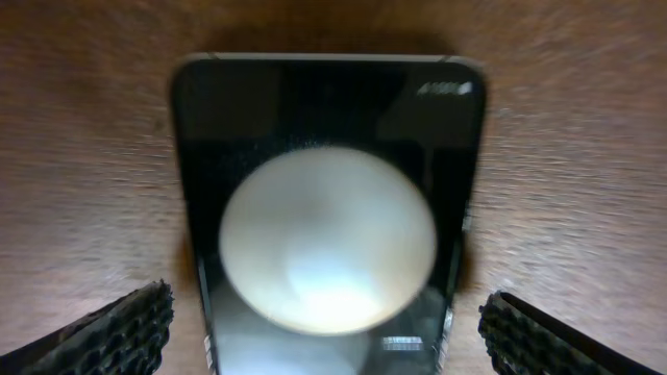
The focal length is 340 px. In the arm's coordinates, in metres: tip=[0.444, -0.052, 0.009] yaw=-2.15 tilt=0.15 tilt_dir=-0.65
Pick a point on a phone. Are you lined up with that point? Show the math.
Phone: pixel (265, 104)
Going straight down, the gripper lands at: (330, 307)
Gap right in the image ≈ -0.016 m
Gap up in the image ≈ 0.055 m
Image right, in the arm's axes = (cos(yaw), sin(yaw)) = (cos(-2.15), sin(-2.15)) = (-0.547, -0.837)
Image up, in the arm's axes = (-sin(yaw), cos(yaw)) = (0.837, -0.547)
Move = gap right × image right + gap up × image up = -0.016 × (-0.547, -0.837) + 0.055 × (0.837, -0.547) = (0.055, -0.017) m
Goal = tip + move = (0.444, -0.052) + (0.055, -0.017) = (0.499, -0.069) m
Distance to move = √(0.055² + (-0.017)²) = 0.058 m
Lined up (within 0.02 m)? 0.058 ≥ 0.02, so no
